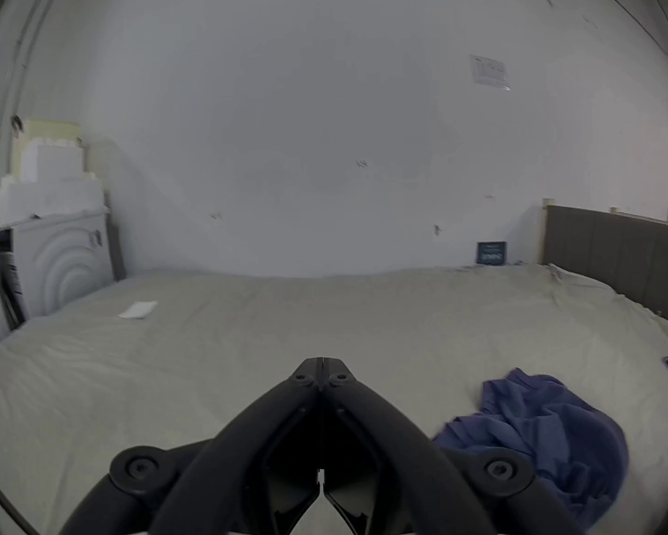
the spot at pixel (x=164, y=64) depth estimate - 85 cm
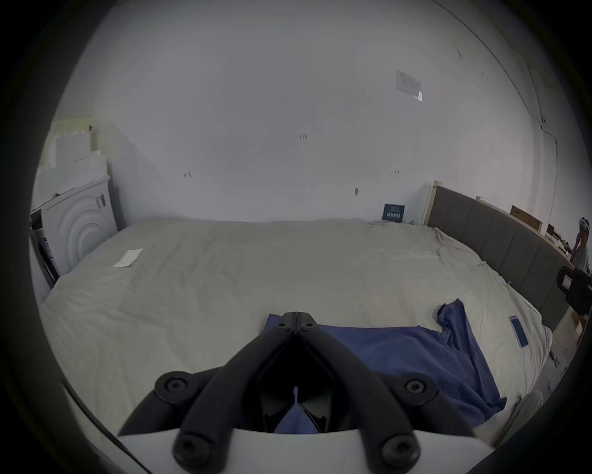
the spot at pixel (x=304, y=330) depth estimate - 8 cm
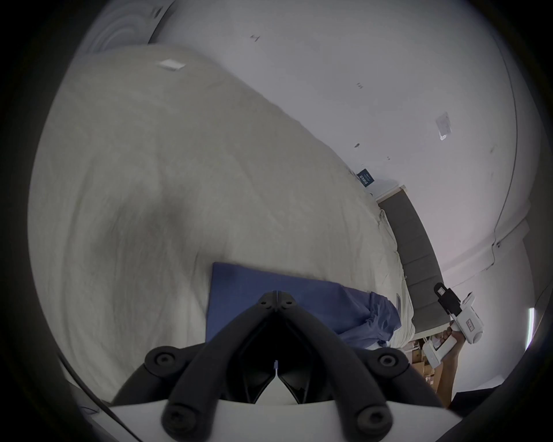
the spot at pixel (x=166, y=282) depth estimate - 14 cm
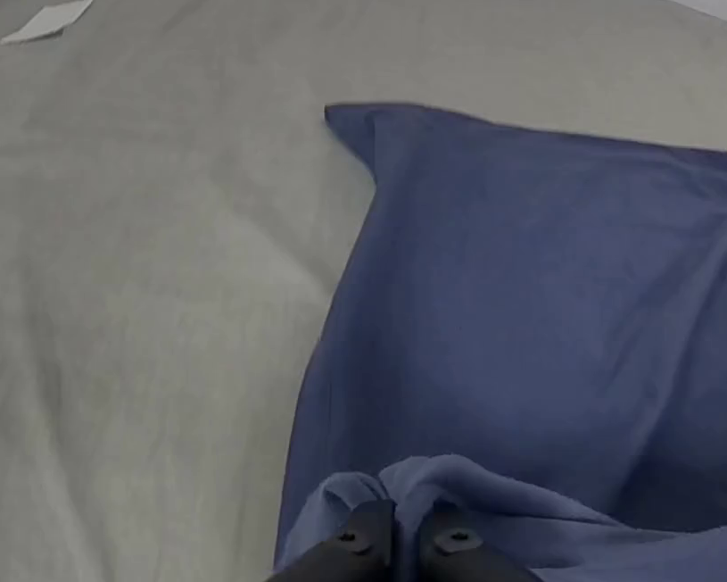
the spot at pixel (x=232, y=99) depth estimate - 40 cm
